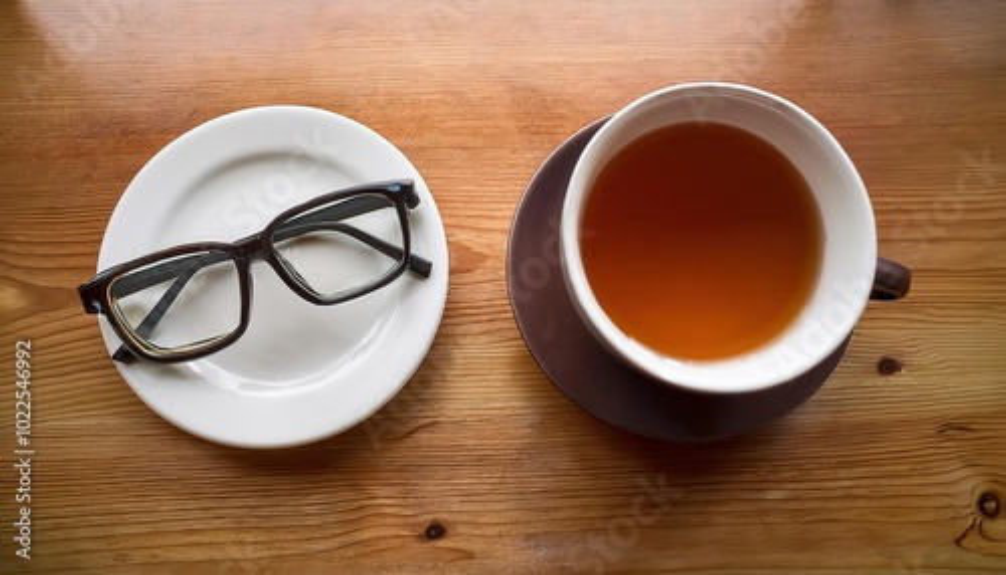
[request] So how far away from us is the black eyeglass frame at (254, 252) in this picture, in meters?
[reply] About 0.516 meters
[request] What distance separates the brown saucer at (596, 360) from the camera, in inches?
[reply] About 19.9 inches
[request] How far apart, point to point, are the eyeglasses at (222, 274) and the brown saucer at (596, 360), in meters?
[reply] About 0.160 meters
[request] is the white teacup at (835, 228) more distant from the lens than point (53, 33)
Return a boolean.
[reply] False
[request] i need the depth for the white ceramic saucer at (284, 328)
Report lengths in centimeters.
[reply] About 52.7 centimeters
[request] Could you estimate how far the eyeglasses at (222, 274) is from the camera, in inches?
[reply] About 20.8 inches
